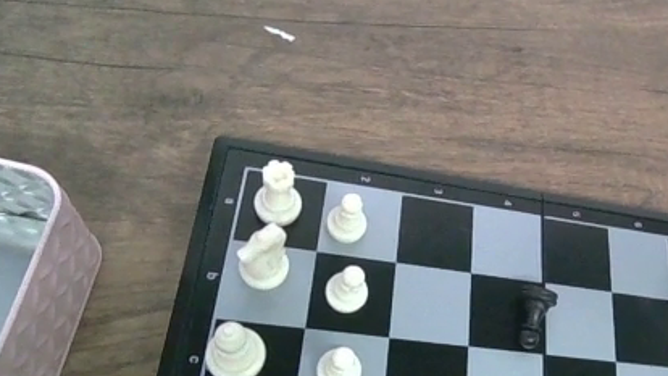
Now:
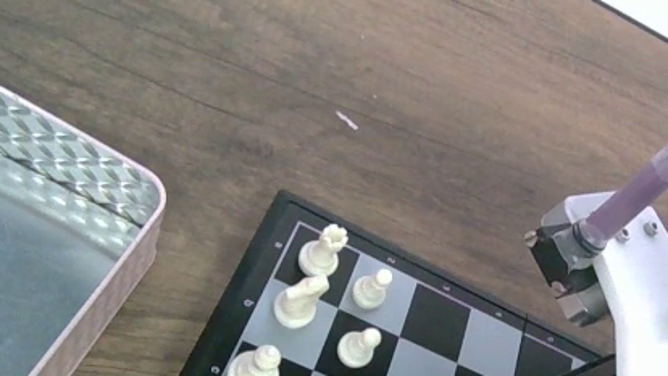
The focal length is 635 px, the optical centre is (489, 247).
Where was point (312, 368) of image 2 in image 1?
[303, 326]
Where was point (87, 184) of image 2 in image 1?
out of view
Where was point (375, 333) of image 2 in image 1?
[355, 269]
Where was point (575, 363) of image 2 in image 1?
[612, 233]
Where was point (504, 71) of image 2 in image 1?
out of view
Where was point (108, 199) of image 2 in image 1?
[24, 207]
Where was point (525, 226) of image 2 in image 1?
[520, 92]
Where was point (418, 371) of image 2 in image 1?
[427, 295]
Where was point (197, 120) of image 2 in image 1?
[106, 86]
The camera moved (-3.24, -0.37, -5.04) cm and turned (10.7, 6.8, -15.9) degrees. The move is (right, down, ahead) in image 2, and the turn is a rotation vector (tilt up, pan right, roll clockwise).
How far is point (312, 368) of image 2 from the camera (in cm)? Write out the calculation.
In image 1: (303, 326)
Lens distortion: small
Without the rotation = (303, 326) rotated by (-10.7, -6.8, 15.9) degrees = (177, 385)
Disparity in x = 177 - 312 = -135 px
Pixels from centre = 177 - 489 = -312 px
Depth = (focal length · move right - pixels from centre · move ahead) / disparity = (635 · (-3.24) - (-312) · (-5.04)) / (-135) = (-2057.4 - 1572.48) / (-135) = -3629.88 / (-135) = 26.9 cm
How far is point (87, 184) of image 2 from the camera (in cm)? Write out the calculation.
In image 1: out of view, so can't triangulate
Estimated depth ≈ 25.7 cm
